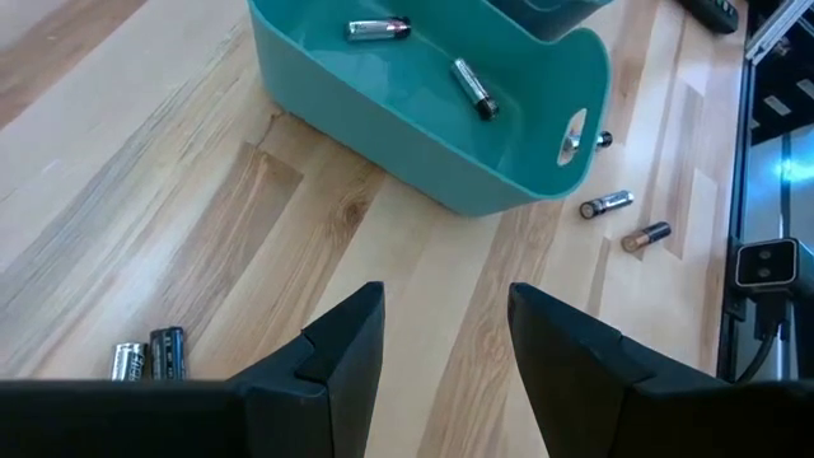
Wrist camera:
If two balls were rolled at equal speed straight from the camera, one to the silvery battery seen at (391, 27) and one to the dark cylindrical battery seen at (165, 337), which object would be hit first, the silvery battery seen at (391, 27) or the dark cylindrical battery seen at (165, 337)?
the dark cylindrical battery
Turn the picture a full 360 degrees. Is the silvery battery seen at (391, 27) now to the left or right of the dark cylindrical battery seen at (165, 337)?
right
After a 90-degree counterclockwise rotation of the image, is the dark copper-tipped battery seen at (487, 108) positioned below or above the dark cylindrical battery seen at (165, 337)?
above
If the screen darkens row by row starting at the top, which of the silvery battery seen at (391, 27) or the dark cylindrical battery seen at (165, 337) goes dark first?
the silvery battery
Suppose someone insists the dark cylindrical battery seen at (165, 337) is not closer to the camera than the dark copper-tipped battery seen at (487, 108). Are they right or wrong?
wrong
